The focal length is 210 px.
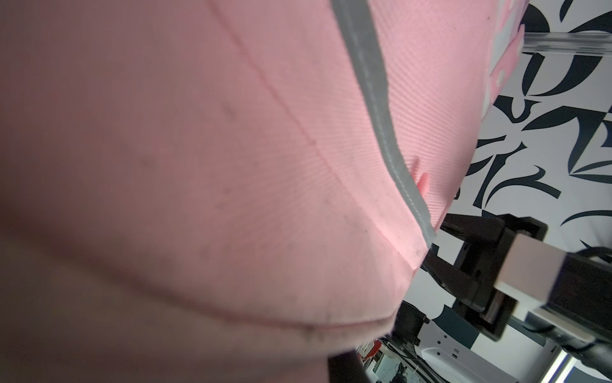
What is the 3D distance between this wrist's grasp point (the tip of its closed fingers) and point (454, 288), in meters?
0.153

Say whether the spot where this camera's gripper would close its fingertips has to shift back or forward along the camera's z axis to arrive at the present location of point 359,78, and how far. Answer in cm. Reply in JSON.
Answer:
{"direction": "back", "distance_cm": 4.2}

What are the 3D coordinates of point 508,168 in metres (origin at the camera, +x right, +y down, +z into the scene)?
(0.593, -0.043, 0.648)

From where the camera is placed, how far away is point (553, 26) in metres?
0.568

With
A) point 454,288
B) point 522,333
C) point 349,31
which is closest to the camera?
point 349,31

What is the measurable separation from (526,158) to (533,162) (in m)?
0.018

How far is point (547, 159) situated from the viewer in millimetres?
600

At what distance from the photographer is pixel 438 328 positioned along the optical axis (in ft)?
1.455

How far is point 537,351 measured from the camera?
58.7 cm

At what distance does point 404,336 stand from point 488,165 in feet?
1.806

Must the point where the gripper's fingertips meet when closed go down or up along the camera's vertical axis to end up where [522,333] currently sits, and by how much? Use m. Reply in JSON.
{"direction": "down", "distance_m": 0.348}

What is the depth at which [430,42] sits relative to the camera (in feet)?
0.229

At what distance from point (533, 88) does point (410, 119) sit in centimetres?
86.0

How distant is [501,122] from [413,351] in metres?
0.668

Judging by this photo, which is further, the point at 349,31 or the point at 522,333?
the point at 522,333

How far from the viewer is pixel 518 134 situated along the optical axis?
25.22 inches

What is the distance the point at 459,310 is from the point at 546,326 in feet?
0.184

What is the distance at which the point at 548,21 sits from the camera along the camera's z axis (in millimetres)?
560

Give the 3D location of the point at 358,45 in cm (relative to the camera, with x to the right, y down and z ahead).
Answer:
(1.0, -2.9, 4.8)

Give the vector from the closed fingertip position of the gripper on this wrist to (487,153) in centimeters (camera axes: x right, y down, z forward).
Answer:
(55.6, -14.1, 58.6)

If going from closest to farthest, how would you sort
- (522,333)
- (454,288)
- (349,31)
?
(349,31), (454,288), (522,333)

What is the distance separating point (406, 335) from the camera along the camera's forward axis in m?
0.459

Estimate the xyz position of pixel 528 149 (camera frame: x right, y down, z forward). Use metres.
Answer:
(0.631, -0.094, 0.625)

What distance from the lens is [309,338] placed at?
6.7cm

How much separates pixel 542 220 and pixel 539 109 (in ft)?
0.975

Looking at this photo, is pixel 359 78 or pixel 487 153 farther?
pixel 487 153
